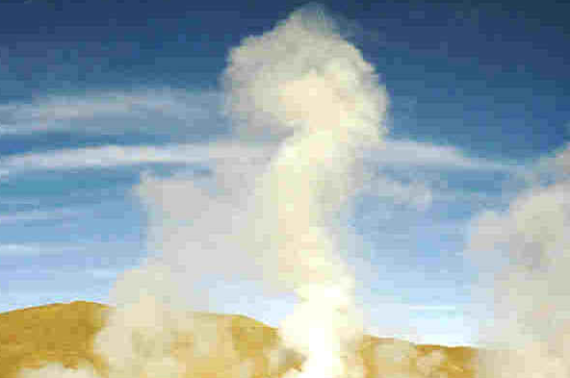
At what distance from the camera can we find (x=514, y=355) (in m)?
76.3

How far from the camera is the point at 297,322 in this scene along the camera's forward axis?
7090 centimetres

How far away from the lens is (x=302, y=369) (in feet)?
233

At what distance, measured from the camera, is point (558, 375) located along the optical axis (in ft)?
243

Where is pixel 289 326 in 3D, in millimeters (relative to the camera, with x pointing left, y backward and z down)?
(-424, -71177, 12814)

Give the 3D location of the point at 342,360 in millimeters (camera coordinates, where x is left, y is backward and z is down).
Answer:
(-5304, -70622, 15878)

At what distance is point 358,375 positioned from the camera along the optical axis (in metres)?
72.3

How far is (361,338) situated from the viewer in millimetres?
76771

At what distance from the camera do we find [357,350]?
7720 cm

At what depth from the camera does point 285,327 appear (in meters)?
71.4

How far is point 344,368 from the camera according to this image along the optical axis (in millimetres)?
70164
